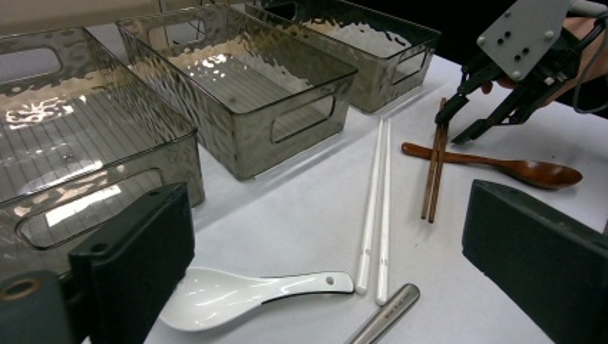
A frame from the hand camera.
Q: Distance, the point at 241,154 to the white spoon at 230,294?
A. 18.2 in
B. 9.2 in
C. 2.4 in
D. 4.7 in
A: D.
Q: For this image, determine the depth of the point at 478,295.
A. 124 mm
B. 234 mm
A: B.
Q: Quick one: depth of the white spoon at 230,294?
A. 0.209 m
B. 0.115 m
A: A.
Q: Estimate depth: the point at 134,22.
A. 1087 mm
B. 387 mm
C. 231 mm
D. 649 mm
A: B.
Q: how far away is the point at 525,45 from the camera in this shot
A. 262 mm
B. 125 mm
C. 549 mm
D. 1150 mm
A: A.
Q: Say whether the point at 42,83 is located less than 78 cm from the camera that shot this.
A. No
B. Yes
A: B.
